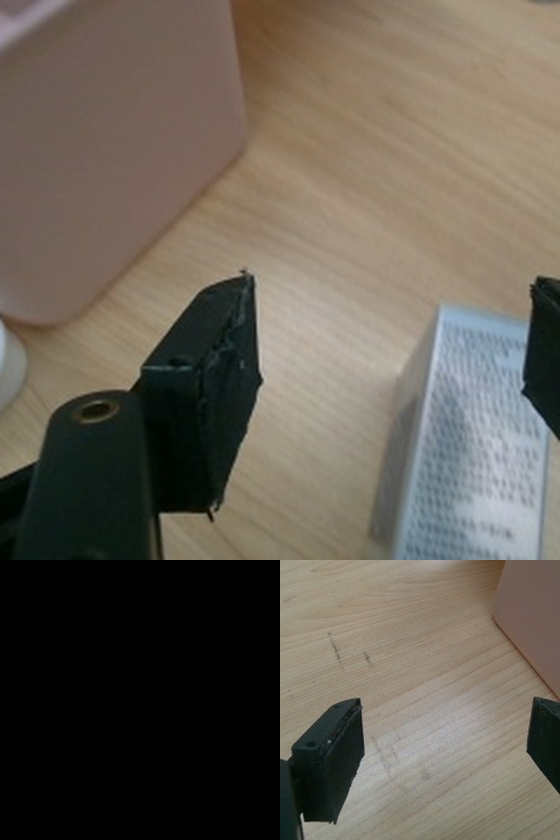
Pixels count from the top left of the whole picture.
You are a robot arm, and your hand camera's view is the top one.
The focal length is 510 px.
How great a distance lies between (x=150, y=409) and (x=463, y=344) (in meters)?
0.094

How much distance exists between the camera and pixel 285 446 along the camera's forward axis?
0.697ft

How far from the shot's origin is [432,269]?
0.240 metres

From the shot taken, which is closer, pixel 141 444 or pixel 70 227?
pixel 141 444

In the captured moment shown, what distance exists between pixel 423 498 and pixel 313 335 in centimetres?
11.5

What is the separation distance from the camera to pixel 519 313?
227 millimetres

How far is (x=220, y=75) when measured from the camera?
22.0 cm

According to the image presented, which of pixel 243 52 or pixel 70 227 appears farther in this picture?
pixel 243 52

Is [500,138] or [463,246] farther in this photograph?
[500,138]

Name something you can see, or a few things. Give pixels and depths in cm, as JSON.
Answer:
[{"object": "small printed carton", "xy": [474, 456], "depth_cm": 12.4}, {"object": "pink box", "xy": [55, 152], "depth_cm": 17.6}]

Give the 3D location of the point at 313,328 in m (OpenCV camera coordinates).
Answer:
(0.016, 0.022, 0.233)

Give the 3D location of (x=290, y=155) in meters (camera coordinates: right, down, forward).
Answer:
(0.006, -0.067, 0.274)

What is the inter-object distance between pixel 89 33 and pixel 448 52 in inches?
8.75

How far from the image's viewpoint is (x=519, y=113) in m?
0.275

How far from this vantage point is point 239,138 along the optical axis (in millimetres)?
263

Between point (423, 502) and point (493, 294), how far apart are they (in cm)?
13.8

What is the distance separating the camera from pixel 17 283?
20.4 cm

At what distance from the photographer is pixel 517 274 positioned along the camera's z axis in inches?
9.25
